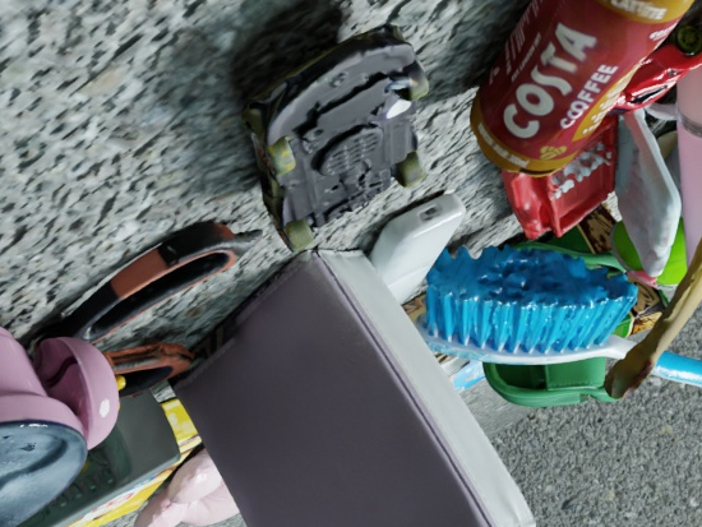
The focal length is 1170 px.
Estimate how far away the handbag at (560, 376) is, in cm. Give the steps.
Opposite edges: (555, 246), (554, 406)
Actual size: about 13.0 cm
Size in the image = sqrt((555 - 554)^2 + (406 - 246)^2) = 160 px
Distance from the camera = focal length * actual size / size in the image = 1170 * 13.0 / 160 = 95.1 cm
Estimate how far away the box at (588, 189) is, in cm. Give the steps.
Opposite edges: (593, 141), (653, 278)
Actual size: about 9.7 cm
Size in the image = sqrt((653 - 593)^2 + (278 - 141)^2) = 150 px
Distance from the camera = focal length * actual size / size in the image = 1170 * 9.7 / 150 = 75.7 cm
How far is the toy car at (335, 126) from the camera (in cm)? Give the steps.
Opposite edges: (259, 181), (428, 83)
Actual size: about 7.8 cm
Size in the image = sqrt((428 - 259)^2 + (181 - 83)^2) = 195 px
Distance from the camera = focal length * actual size / size in the image = 1170 * 7.8 / 195 = 46.8 cm
